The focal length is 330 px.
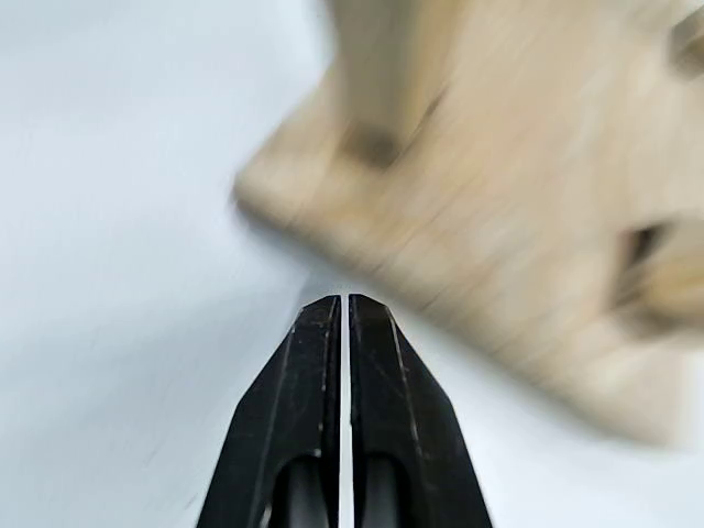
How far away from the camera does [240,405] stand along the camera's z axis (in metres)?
0.067
